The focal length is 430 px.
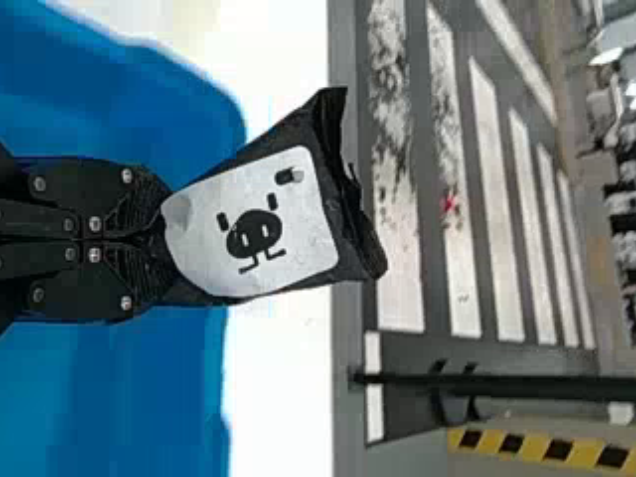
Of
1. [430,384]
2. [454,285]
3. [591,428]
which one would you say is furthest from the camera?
[454,285]

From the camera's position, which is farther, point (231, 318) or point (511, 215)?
point (511, 215)

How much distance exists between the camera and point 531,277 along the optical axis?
3787 mm

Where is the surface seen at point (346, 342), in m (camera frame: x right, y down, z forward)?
(0.111, 0.403, 1.667)

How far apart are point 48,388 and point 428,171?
2474mm

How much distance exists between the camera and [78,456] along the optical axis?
24.1cm

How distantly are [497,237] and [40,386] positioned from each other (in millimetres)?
3418

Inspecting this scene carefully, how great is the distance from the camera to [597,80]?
6702 millimetres

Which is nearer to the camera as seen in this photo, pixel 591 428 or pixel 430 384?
pixel 430 384

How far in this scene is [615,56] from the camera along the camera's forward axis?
6633mm

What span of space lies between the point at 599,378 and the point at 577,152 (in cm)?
596.4

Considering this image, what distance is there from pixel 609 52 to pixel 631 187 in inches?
83.98

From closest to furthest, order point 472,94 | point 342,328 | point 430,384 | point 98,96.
point 98,96
point 430,384
point 342,328
point 472,94

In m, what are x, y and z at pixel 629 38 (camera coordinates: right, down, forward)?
(4.695, -3.021, 6.483)

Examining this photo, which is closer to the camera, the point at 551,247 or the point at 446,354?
the point at 446,354

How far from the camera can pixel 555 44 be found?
6243mm

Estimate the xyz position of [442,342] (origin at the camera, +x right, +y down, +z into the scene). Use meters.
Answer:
(0.653, 0.550, 2.276)

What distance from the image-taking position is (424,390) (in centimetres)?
205.6

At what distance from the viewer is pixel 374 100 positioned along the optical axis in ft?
7.196

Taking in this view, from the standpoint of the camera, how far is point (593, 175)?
605.7 cm

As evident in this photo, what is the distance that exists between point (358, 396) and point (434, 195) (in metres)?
1.332

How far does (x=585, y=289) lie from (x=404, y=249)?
15.186 feet

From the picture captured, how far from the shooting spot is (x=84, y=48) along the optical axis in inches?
8.84
